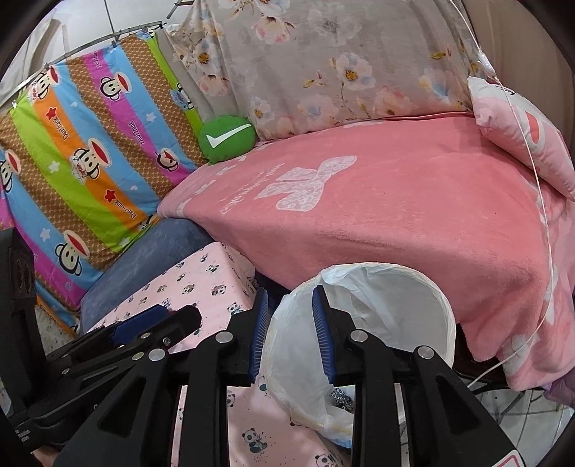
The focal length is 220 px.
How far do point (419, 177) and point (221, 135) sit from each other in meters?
1.137

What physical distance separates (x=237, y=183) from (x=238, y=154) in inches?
20.79

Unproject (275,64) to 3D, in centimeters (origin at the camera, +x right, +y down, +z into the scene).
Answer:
(-6.3, -81.4, 78.4)

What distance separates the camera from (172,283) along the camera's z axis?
1.698ft

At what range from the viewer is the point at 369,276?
1.068 ft

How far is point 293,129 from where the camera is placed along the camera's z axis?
109.1cm

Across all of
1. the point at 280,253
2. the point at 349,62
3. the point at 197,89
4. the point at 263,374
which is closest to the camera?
the point at 263,374

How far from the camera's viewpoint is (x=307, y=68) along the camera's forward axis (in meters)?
0.740

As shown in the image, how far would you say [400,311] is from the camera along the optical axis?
33.3cm

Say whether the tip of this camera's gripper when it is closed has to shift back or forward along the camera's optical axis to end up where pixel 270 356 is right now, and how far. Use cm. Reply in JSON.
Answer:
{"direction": "forward", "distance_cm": 13.2}

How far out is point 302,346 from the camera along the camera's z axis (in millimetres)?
332

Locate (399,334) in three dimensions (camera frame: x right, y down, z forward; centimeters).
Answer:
(21.2, 17.8, 36.5)

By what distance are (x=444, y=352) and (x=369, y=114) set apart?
2.999ft

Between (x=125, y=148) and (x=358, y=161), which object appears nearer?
(x=358, y=161)

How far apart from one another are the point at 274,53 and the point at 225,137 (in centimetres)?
57.9

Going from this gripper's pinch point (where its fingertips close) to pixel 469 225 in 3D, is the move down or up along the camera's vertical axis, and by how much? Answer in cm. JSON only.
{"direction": "up", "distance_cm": 6.3}

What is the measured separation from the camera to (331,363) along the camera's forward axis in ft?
0.236

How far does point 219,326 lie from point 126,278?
2.055ft

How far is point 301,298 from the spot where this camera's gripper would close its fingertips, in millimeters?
208

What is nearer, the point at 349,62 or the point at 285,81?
the point at 349,62

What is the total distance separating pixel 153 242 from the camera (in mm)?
862

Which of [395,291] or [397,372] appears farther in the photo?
[395,291]

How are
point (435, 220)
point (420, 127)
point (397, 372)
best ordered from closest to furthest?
point (397, 372) < point (435, 220) < point (420, 127)

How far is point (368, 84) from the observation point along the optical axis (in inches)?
26.56

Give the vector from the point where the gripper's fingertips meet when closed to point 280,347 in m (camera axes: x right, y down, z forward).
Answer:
(-0.013, 0.108, 0.154)

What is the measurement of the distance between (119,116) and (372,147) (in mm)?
1175

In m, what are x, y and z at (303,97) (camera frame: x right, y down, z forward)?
(0.067, -0.669, 0.872)
